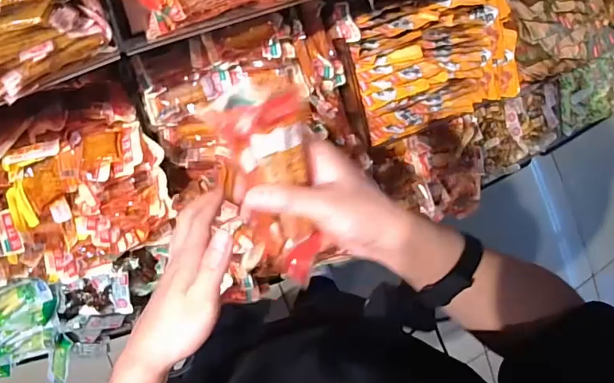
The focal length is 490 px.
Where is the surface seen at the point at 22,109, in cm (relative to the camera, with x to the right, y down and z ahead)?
(-37.0, -10.0, 55.5)

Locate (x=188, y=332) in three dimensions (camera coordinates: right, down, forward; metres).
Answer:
(-0.085, 0.108, 0.349)

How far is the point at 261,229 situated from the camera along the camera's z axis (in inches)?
15.40

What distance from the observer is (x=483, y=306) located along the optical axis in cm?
39.5

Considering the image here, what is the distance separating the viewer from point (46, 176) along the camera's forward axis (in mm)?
566

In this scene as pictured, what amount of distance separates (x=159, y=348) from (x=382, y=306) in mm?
194

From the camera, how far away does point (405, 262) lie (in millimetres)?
395

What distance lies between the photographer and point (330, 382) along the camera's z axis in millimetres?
378

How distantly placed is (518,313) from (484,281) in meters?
0.046

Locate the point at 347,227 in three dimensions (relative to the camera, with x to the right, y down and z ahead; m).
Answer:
(0.031, 0.028, 0.373)

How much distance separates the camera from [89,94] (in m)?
0.577

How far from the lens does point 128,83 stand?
59.0 cm

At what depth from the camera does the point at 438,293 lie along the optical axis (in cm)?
40.5

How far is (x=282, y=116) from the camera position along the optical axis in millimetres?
340
